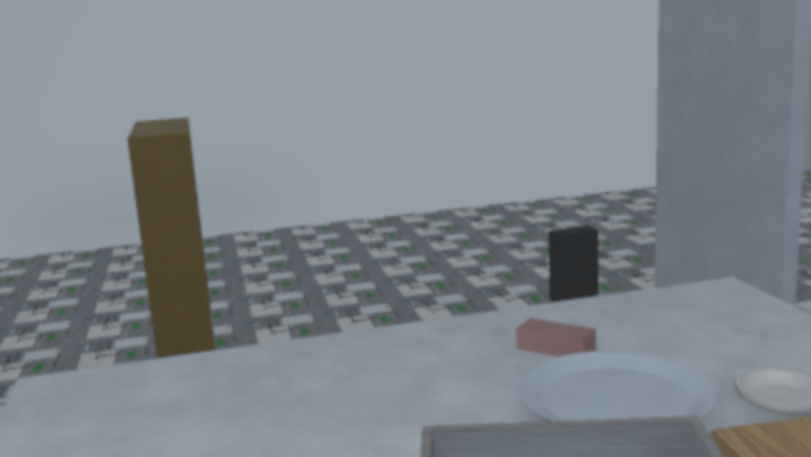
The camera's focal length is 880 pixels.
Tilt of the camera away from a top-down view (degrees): 76
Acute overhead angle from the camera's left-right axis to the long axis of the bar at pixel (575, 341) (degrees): 34
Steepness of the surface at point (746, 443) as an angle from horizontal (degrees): 0
